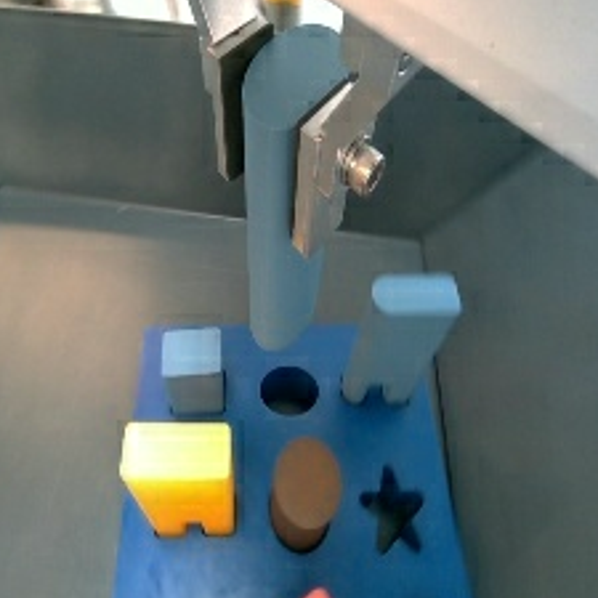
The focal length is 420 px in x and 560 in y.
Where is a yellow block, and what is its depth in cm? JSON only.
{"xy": [179, 474], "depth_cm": 19.8}
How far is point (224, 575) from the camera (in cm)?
26.8
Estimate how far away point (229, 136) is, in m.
0.146
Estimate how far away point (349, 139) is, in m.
0.113
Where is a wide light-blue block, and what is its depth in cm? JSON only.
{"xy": [407, 320], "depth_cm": 24.6}
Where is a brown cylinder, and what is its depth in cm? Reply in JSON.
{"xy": [306, 482], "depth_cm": 24.7}
